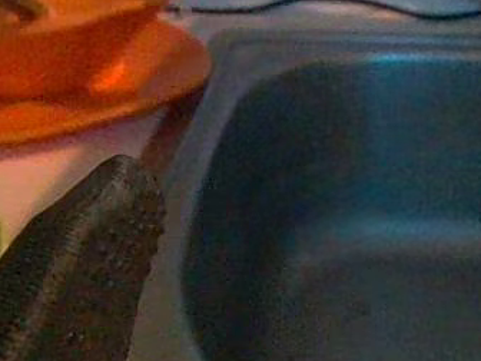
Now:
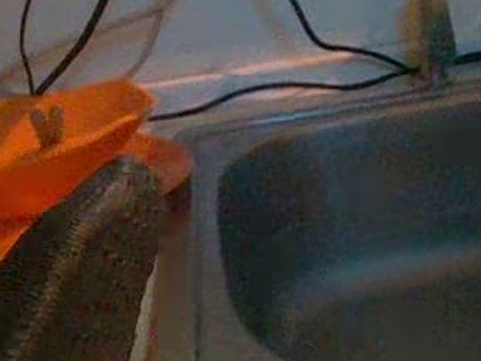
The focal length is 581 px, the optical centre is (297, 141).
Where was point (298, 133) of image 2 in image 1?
[350, 60]
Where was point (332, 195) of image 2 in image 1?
[376, 139]
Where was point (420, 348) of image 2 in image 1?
[433, 334]
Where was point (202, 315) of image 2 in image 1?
hidden
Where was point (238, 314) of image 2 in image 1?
[185, 280]
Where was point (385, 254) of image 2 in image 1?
[423, 217]
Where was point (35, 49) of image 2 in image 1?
out of view
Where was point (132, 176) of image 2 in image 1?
on the gripper
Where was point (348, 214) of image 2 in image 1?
[390, 163]
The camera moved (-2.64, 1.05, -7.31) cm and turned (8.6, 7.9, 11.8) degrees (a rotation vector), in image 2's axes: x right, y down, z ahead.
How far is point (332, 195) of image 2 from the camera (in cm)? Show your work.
Match in image 1: (376, 139)
Lens distortion: small
Without the rotation = (376, 139) rotated by (-8.6, -7.9, -11.8) degrees = (303, 218)
Disparity in x = 303 − 332 = -29 px
Pixels from centre = 303 − 297 = 6 px
Depth = (focal length × move right − pixels from centre × move ahead) ÷ disparity = (581 × (-2.64) − 6 × (-7.31)) ÷ (-29) = (-1533.84 − (-43.86)) ÷ (-29) = -1489.98 ÷ (-29) = 51.4 cm
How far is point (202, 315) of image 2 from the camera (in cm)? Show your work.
Match in image 1: hidden, so can't triangulate
Depth by eye ≈ 26.3 cm
